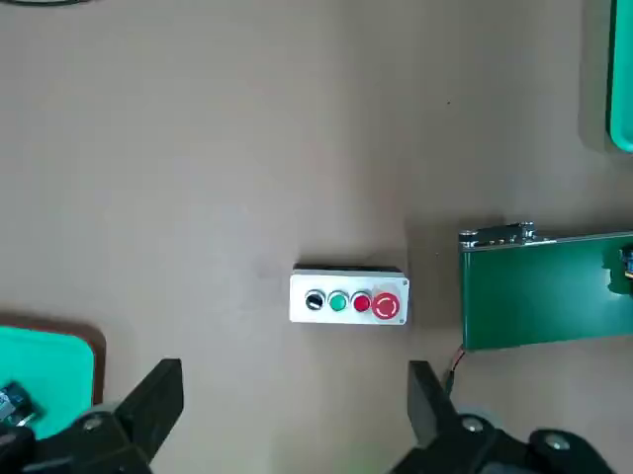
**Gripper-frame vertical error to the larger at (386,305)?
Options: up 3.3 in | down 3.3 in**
down 3.3 in

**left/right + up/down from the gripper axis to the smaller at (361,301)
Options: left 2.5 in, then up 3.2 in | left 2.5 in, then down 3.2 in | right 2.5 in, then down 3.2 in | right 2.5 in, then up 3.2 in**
right 2.5 in, then down 3.2 in

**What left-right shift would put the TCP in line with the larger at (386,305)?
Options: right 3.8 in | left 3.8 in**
right 3.8 in

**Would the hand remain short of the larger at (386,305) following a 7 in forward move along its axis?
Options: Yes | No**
Yes

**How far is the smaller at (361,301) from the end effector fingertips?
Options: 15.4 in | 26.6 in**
15.4 in

